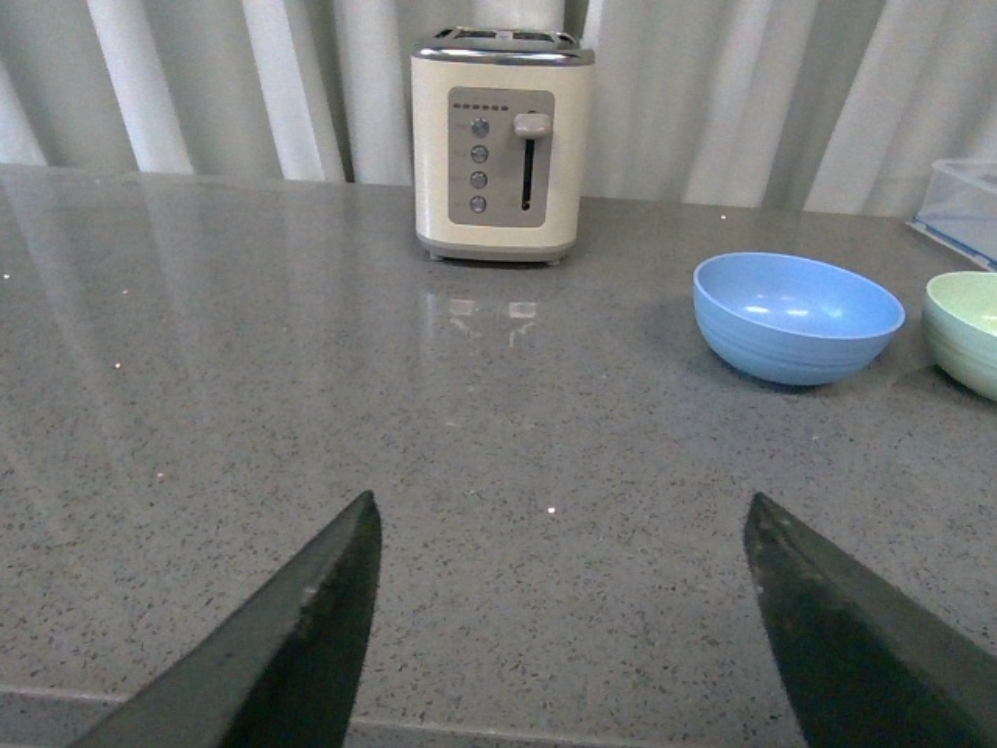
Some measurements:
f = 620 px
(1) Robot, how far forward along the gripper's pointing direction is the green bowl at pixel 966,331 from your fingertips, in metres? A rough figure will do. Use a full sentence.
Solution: Only counting the approach direction, the green bowl at pixel 966,331 is forward of the fingertip plane by 0.27 m.
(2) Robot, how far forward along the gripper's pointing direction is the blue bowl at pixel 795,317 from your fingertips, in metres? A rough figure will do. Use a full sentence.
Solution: Only counting the approach direction, the blue bowl at pixel 795,317 is forward of the fingertip plane by 0.36 m.
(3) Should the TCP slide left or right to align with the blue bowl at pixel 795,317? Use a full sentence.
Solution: Measured against the claw, the blue bowl at pixel 795,317 lies right.
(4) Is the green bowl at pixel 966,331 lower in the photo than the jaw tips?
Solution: No.
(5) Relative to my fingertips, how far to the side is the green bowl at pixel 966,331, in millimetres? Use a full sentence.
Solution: To line the gripper up with the green bowl at pixel 966,331, it needs to move 285 mm to the right.
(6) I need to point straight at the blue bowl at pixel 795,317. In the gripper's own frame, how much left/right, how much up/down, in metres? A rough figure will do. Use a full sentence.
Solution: In gripper coordinates, pointing the fingers straight at the blue bowl at pixel 795,317 calls for a shift of 0.22 m to the right and 0.12 m down.
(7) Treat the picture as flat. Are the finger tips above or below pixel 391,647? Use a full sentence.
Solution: The finger tips appear above pixel 391,647 in the picture.
